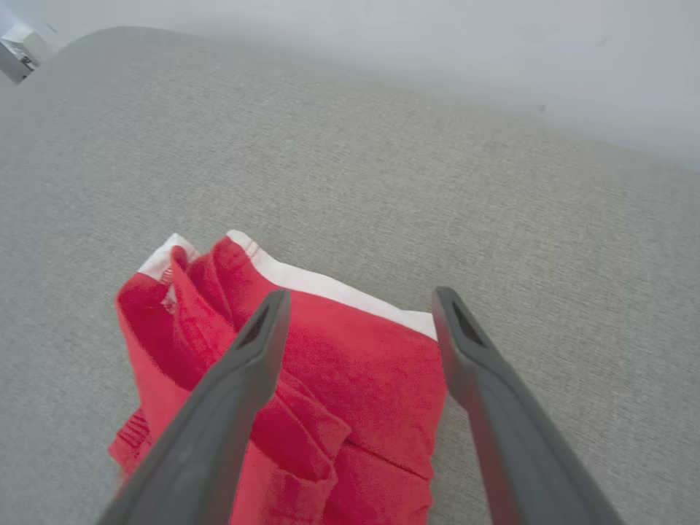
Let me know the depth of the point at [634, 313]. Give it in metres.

Its depth is about 0.200 metres.

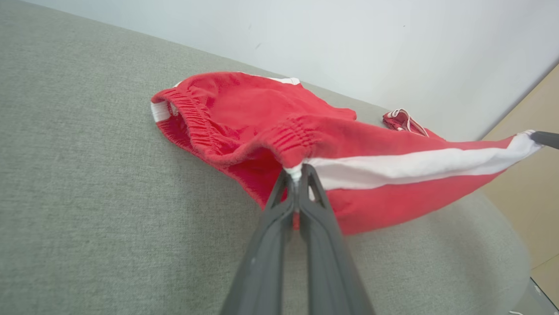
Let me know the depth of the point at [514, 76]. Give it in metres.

Its depth is about 0.971 metres.

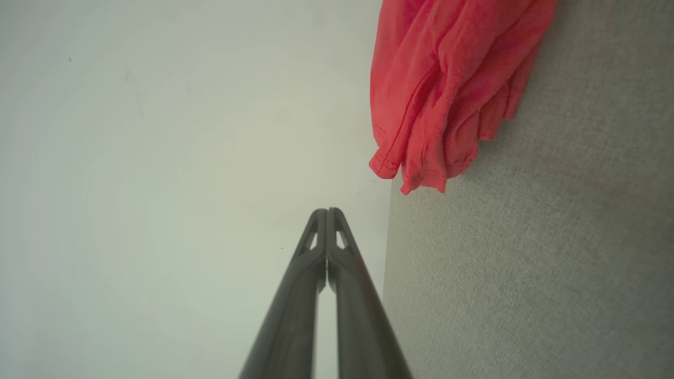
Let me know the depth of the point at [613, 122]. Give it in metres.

Its depth is about 0.118 metres.

